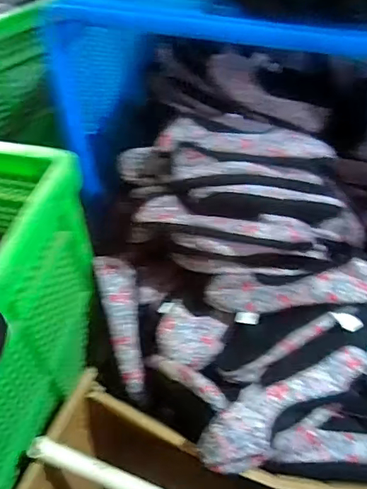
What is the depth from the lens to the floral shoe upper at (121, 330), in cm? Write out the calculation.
Opposite edges: (113, 257), (134, 401)
Actual span across the view ≈ 23.6 cm
Apparent span = √((134 - 113)² + (401 - 257)²) = 146 px
Focal length ≈ 490 px
Depth = focal length · actual span / apparent span = 490 · 23.6 / 146 = 79.2 cm
